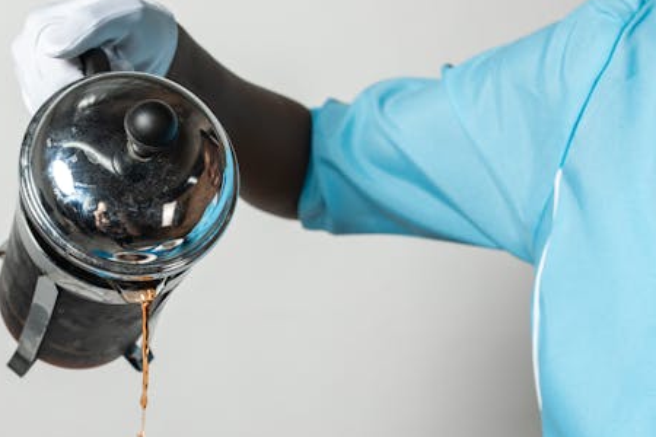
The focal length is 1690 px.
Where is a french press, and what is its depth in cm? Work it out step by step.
Pixel: (110, 213)
Edge pixels: (22, 373), (165, 79)
Size in pixels = √((165 − 22)² + (373 − 79)²) = 327 px
Real size ≈ 16.5 cm
Depth = focal length × real size / size in pixels = 1690 × 16.5 / 327 = 85.3 cm
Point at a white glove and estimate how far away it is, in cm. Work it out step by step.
Pixel: (89, 31)
Edge pixels: (15, 60), (174, 21)
Size in pixels = √((174 − 15)² + (60 − 21)²) = 164 px
Real size ≈ 9.7 cm
Depth = focal length × real size / size in pixels = 1690 × 9.7 / 164 = 100.0 cm
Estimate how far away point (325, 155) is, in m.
1.23
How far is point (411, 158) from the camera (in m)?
1.18
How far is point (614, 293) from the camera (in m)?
0.97
